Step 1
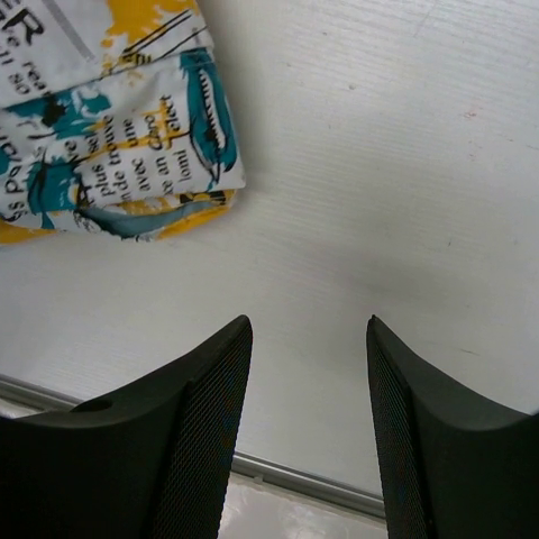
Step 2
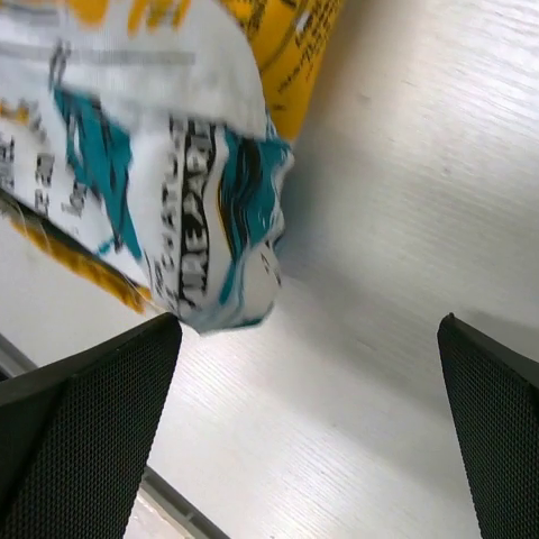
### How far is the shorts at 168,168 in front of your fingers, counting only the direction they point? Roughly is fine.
6mm

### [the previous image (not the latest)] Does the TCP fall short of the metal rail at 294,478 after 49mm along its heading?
No

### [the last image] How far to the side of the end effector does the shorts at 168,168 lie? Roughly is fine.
32mm left

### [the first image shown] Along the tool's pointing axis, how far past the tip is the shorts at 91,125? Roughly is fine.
78mm

